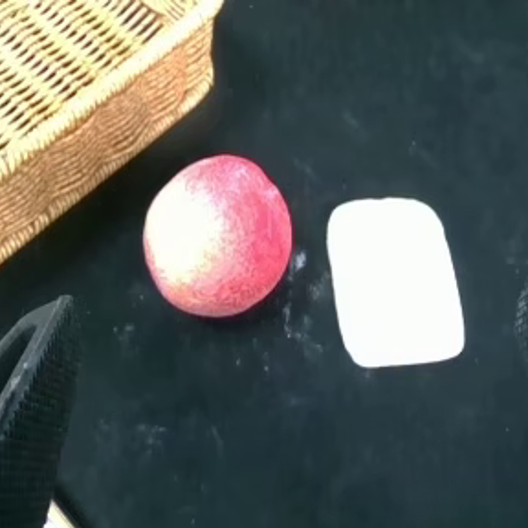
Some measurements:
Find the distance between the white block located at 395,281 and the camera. 30.5 cm
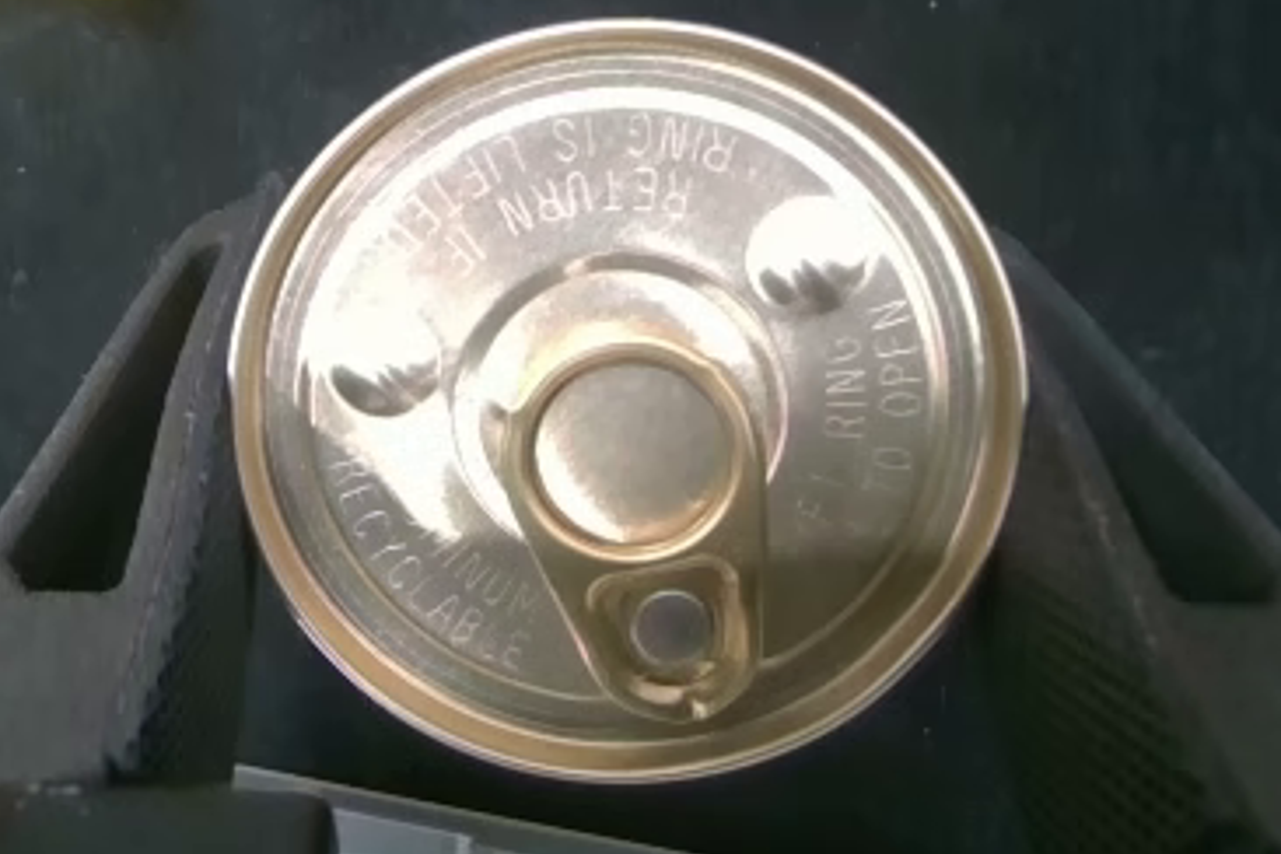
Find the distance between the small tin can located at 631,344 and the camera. 9.5 cm
